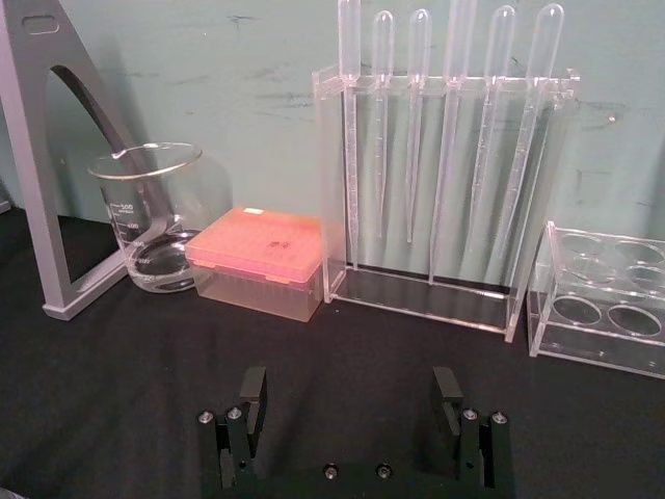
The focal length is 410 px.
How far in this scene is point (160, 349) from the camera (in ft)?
1.041

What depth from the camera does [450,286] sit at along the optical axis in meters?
0.370

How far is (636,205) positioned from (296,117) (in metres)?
0.274

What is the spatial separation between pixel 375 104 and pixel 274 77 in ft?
0.300

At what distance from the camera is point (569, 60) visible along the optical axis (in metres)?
0.267

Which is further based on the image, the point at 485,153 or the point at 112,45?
the point at 112,45

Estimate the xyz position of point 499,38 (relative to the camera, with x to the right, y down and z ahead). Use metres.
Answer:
(0.112, -0.140, 0.270)

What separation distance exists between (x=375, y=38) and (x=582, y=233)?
217 mm

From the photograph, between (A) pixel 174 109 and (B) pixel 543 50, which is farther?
(A) pixel 174 109

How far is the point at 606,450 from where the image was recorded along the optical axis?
0.234m

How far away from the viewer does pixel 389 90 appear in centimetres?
28.4

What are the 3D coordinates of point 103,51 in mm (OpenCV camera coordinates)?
(-218, -191, 390)

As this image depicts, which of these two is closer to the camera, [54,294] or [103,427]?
[103,427]

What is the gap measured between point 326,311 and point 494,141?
18.8cm

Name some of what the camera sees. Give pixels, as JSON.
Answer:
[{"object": "beaker", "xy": [152, 217]}]

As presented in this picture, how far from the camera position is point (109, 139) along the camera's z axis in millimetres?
384

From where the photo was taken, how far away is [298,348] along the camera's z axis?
12.34 inches

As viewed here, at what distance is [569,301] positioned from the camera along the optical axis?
0.304 metres
